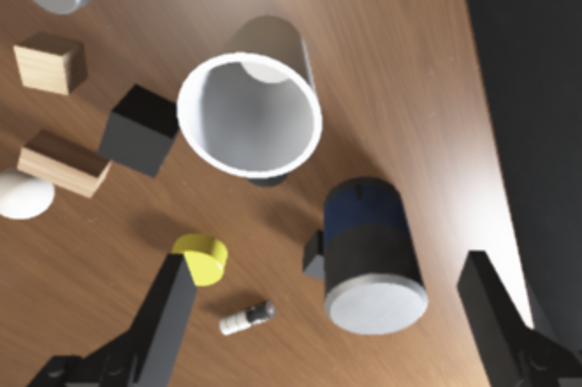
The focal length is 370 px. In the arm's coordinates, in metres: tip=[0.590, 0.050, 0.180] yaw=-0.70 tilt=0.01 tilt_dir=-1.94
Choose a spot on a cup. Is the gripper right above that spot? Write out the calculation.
Cup: at (254, 101)
Spot straight below the gripper: (322, 67)
Error right in the image ≈ -0.047 m
Error up in the image ≈ -0.009 m
Image right, in the arm's axes = (cos(yaw), sin(yaw)) = (cos(-0.70), sin(-0.70)) = (0.765, -0.644)
Image up, in the arm's axes = (-sin(yaw), cos(yaw)) = (0.644, 0.765)
Move = error right × image right + error up × image up = -0.047 × (0.765, -0.644) + (-0.009) × (0.644, 0.765) = (-0.042, 0.023) m
Goal = tip + move = (0.590, 0.050) + (-0.042, 0.023) = (0.548, 0.073) m
Distance to move = √((-0.042)² + 0.023²) = 0.048 m
Lined up (within 0.02 m)? 0.048 ≥ 0.02, so no
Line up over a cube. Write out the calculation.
Cube: at (51, 62)
Spot straight below the gripper: (322, 67)
Error right in the image ≈ -0.172 m
Error up in the image ≈ 0.019 m
Image right, in the arm's axes = (cos(yaw), sin(yaw)) = (cos(-0.70), sin(-0.70)) = (0.765, -0.644)
Image up, in the arm's axes = (-sin(yaw), cos(yaw)) = (0.644, 0.765)
Move = error right × image right + error up × image up = -0.172 × (0.765, -0.644) + 0.019 × (0.644, 0.765) = (-0.119, 0.125) m
Goal = tip + move = (0.590, 0.050) + (-0.119, 0.125) = (0.471, 0.175) m
Distance to move = √((-0.119)² + 0.125²) = 0.173 m
Lined up before the move (within 0.02 m)? 0.173 ≥ 0.02, so no
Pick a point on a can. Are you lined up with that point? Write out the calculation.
Can: at (370, 259)
Spot straight below the gripper: (322, 67)
Error right in the image ≈ 0.030 m
Error up in the image ≈ -0.099 m
Image right, in the arm's axes = (cos(yaw), sin(yaw)) = (cos(-0.70), sin(-0.70)) = (0.765, -0.644)
Image up, in the arm's axes = (-sin(yaw), cos(yaw)) = (0.644, 0.765)
Move = error right × image right + error up × image up = 0.030 × (0.765, -0.644) + (-0.099) × (0.644, 0.765) = (-0.041, -0.095) m
Goal = tip + move = (0.590, 0.050) + (-0.041, -0.095) = (0.549, -0.045) m
Distance to move = √((-0.041)² + (-0.095)²) = 0.103 m
Lined up (within 0.02 m)? 0.103 ≥ 0.02, so no
